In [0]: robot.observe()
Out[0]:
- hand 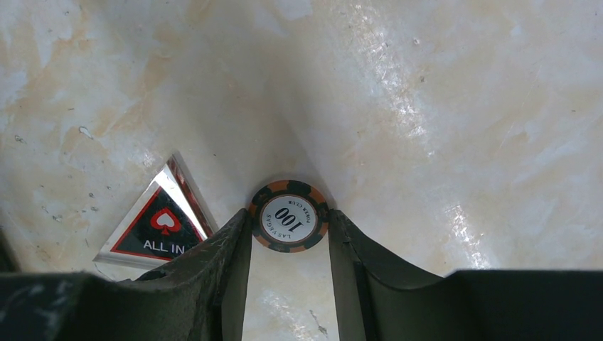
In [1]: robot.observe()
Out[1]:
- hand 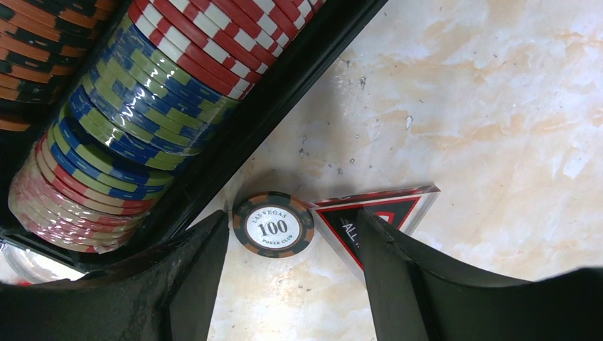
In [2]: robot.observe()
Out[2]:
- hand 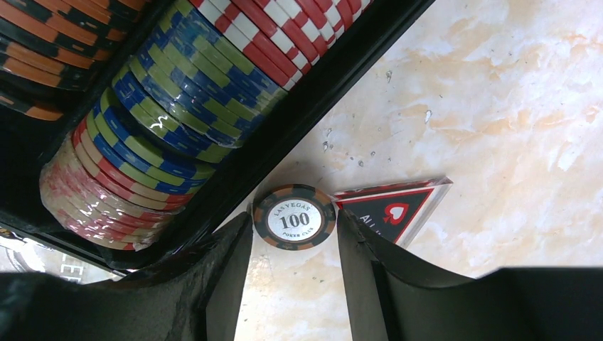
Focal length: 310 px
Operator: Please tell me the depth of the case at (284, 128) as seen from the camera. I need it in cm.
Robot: approx. 10.1 cm
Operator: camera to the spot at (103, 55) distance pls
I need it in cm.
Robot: approx. 8.1 cm
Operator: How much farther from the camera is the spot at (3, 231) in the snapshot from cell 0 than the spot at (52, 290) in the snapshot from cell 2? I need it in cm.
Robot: 11.9 cm
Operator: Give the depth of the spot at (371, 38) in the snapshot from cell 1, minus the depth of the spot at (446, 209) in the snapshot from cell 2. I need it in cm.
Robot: -5.1 cm
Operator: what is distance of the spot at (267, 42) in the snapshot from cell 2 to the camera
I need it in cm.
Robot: approx. 7.5 cm
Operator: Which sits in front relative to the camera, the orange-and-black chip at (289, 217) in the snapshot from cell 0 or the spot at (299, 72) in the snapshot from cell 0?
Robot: the spot at (299, 72) in the snapshot from cell 0
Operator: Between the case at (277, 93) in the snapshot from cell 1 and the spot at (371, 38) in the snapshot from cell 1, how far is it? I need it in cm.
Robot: approx. 5.5 cm
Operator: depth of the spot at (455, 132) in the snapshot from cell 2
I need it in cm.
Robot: approx. 15.6 cm
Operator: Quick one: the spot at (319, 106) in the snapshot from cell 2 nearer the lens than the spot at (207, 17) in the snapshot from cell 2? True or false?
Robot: false
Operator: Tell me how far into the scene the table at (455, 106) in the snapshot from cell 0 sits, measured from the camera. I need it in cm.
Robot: approx. 13.1 cm
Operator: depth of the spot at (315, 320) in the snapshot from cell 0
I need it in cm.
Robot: approx. 18.1 cm
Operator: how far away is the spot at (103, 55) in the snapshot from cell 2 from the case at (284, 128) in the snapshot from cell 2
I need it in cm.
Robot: approx. 5.4 cm
